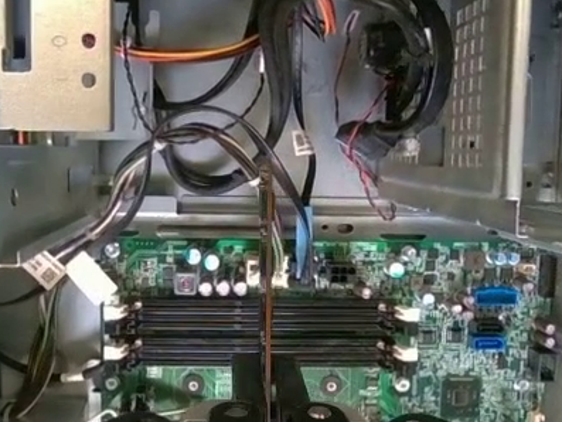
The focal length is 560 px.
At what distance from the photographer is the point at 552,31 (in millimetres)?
316

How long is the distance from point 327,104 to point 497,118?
0.427 feet

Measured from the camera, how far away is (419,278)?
1.004 ft

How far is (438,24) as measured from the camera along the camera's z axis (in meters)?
0.21

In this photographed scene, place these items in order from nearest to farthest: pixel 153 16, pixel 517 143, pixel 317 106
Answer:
1. pixel 517 143
2. pixel 153 16
3. pixel 317 106

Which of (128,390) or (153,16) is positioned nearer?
(153,16)

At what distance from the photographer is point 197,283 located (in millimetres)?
289

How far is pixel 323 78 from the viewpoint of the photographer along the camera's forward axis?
298mm

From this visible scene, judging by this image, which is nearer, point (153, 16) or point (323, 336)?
point (153, 16)

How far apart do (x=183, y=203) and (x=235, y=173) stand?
34 millimetres

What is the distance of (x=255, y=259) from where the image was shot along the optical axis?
0.28 meters

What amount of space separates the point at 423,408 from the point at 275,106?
186 millimetres

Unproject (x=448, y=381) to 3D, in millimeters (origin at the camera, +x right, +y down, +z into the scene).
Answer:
(91, 93, 317)

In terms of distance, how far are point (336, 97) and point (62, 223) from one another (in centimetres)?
15.4

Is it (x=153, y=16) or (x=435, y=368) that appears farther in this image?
(x=435, y=368)

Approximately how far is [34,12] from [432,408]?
11.11 inches

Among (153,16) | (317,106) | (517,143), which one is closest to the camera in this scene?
(517,143)

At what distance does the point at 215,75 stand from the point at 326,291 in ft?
0.42

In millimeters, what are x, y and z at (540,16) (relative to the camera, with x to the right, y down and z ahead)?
(140, -106, 314)

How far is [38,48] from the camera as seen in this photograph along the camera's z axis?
5.34 inches

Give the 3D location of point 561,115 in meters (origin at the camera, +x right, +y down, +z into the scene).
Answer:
(0.154, -0.053, 0.321)

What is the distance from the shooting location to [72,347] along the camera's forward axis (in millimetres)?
298

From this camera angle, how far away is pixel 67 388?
292 mm
